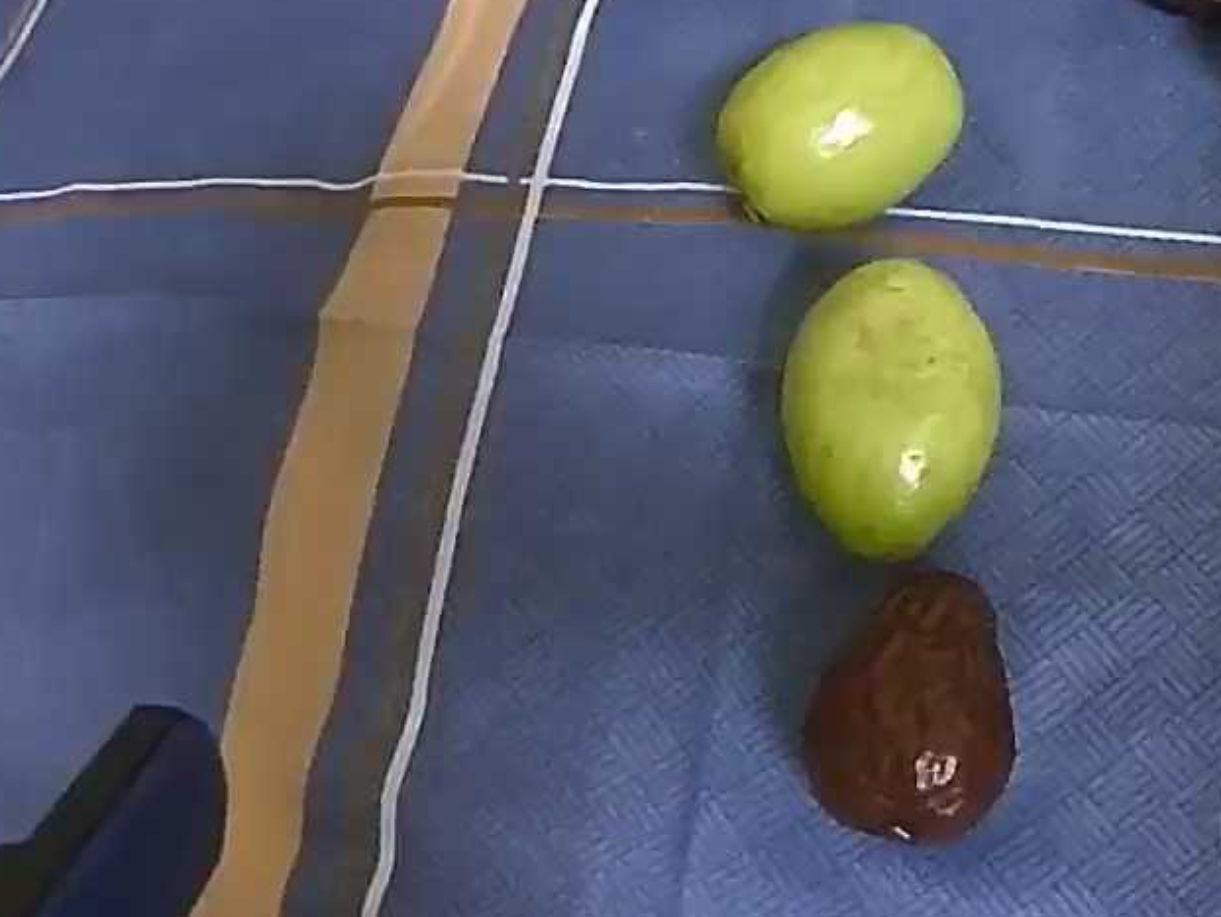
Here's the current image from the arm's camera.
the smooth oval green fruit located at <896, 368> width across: 36 mm
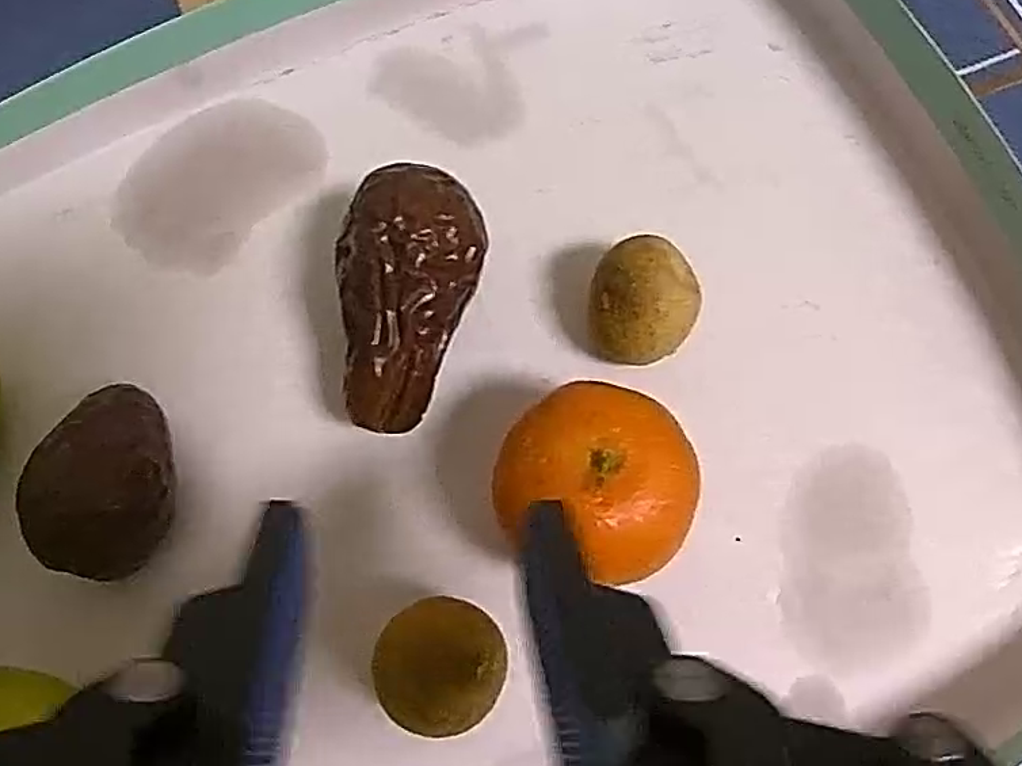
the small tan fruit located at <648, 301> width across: 23 mm
